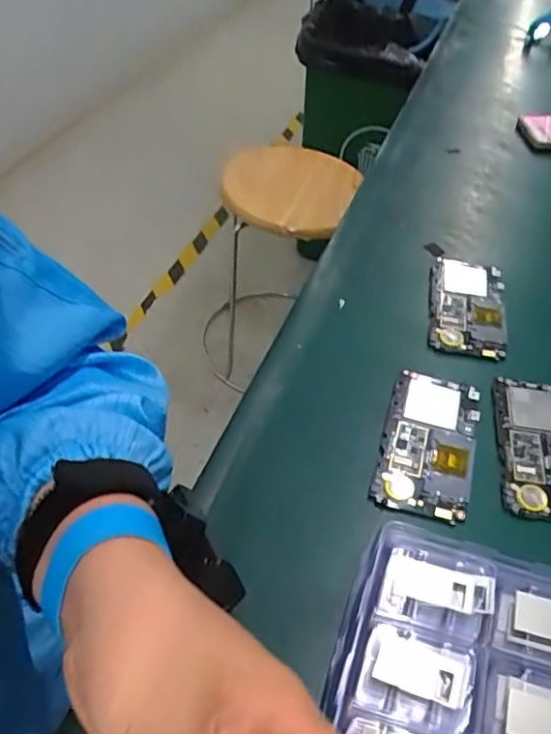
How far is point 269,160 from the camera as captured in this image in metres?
1.194

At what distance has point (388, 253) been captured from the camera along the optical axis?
59.9cm

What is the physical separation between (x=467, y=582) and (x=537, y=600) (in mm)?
40

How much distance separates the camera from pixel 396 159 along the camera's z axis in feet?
2.334

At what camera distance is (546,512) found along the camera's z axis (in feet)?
1.298

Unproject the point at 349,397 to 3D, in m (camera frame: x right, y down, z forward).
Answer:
(0.059, 0.025, 0.471)

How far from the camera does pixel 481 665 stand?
0.968 feet

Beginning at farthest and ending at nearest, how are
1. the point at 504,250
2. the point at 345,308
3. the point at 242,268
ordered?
1. the point at 242,268
2. the point at 504,250
3. the point at 345,308

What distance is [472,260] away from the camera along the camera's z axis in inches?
23.26

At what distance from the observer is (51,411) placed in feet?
0.932

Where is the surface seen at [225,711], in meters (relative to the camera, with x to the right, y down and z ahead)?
(-0.016, 0.111, 0.190)

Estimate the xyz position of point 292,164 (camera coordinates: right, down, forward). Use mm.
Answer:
(37, -394, 1215)

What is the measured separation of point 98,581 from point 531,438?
1.105ft

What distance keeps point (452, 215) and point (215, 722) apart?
578 mm

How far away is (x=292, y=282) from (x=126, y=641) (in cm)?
149.1

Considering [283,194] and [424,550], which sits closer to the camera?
[424,550]

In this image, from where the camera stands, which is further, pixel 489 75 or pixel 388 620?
pixel 489 75

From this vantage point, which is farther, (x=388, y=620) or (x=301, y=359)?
(x=301, y=359)

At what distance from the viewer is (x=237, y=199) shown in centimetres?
112.5

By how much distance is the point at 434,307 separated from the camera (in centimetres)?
54.1

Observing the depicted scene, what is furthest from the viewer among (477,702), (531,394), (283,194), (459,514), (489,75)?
(283,194)

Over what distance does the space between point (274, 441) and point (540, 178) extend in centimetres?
50.7

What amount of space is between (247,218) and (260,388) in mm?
711
